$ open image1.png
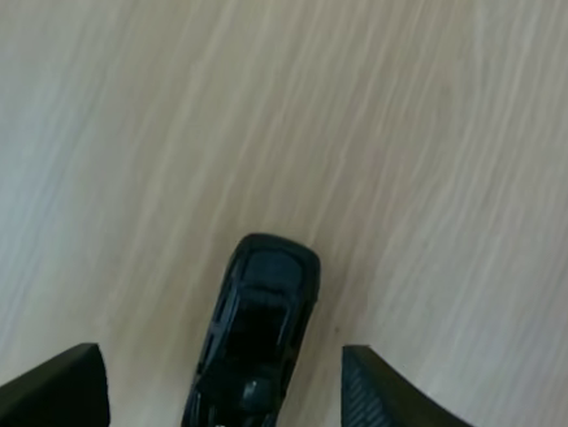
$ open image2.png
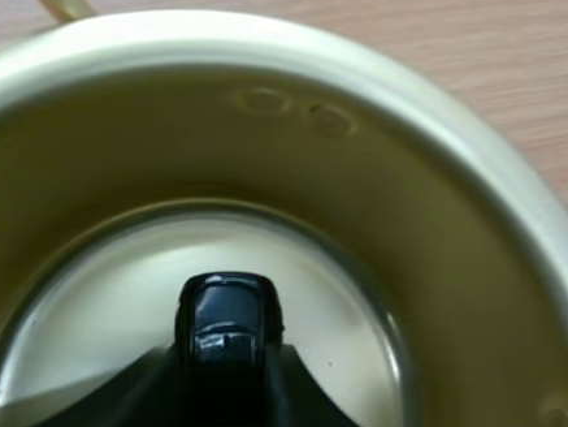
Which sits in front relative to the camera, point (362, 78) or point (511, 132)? point (362, 78)
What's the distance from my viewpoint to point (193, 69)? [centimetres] 10.1 centimetres
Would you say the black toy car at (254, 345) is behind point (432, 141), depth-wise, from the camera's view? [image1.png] no
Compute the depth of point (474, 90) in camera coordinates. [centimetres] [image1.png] 16.8 centimetres
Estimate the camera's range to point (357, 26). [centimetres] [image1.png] 16.9 centimetres
